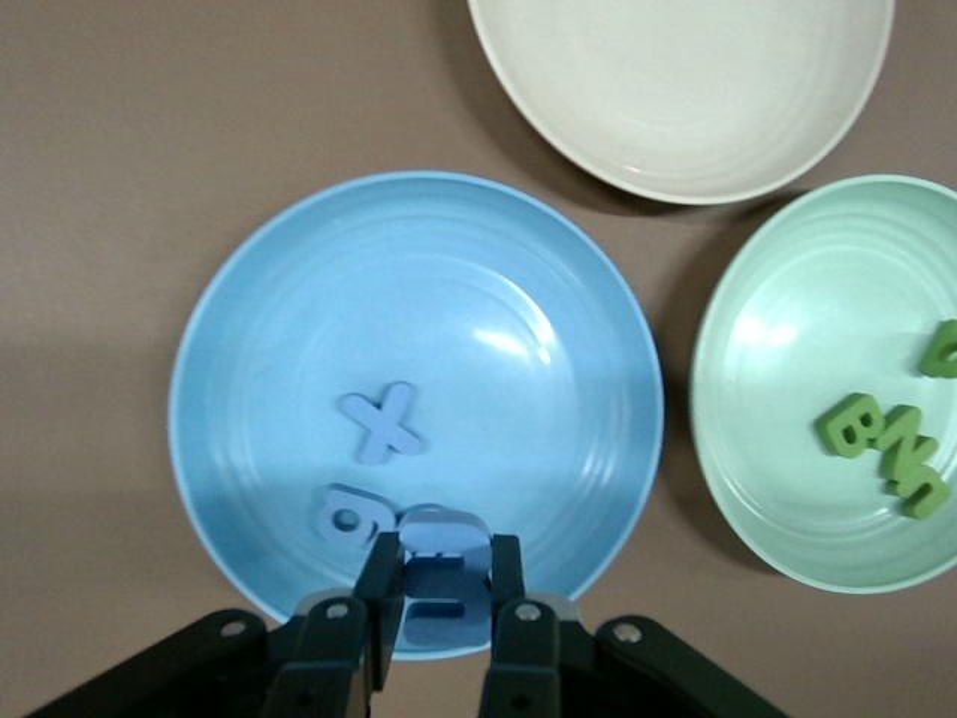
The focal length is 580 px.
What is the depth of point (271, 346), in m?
0.23
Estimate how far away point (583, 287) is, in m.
0.25
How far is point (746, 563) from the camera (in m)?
0.29
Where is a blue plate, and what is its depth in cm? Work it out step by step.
Location: (443, 292)
Edge pixels: (169, 409), (659, 371)
Apparent size = sqrt((659 - 169)^2 + (409 - 371)^2) = 491 px
Physical size ≈ 19.3 cm
Distance from the camera = focal length * physical size / apparent size = 580 * 19.3 / 491 = 22.8 cm
